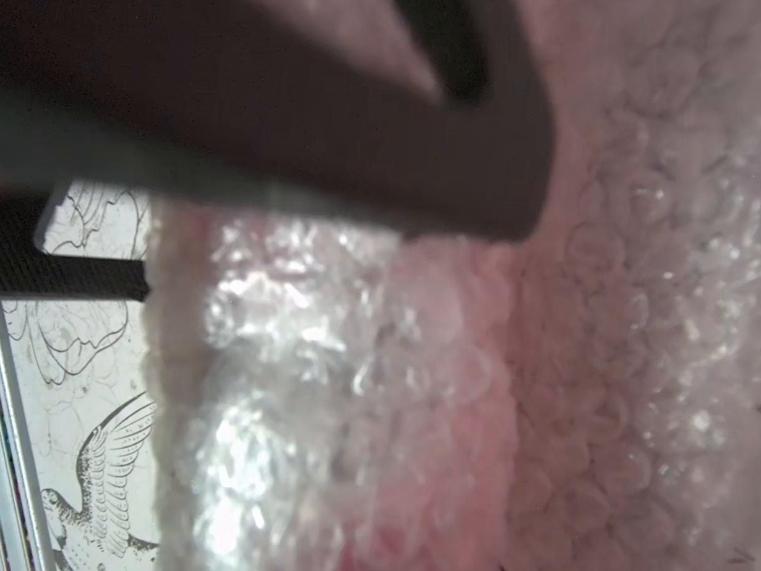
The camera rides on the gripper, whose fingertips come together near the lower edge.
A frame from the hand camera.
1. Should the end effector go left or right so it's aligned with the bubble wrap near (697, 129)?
right
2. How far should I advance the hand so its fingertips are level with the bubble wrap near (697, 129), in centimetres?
2.5
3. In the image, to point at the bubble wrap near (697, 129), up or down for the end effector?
up
